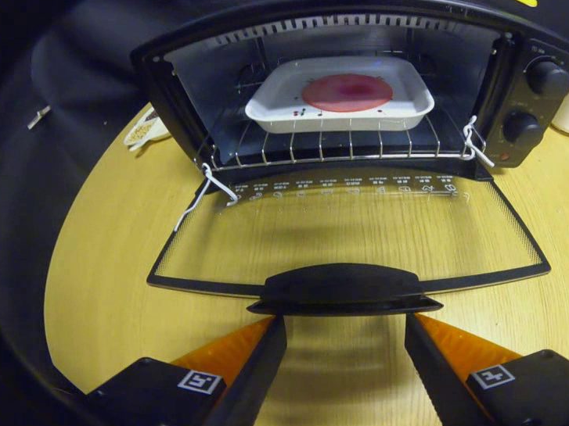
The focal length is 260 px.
depth at the surface at (271, 229): 23.3 centimetres
dist the surface at (517, 82) to the surface at (271, 229): 24.1 centimetres
the surface at (499, 154) distance to camera: 15.7 centimetres
depth reading for the surface at (196, 213): 26.6 centimetres
estimated depth of the surface at (552, 217): 15.7 centimetres
camera depth of the surface at (205, 355): 10.1 centimetres
sensor-to-surface at (517, 82) distance: 9.2 centimetres
the surface at (517, 101) depth from viewpoint: 10.5 centimetres
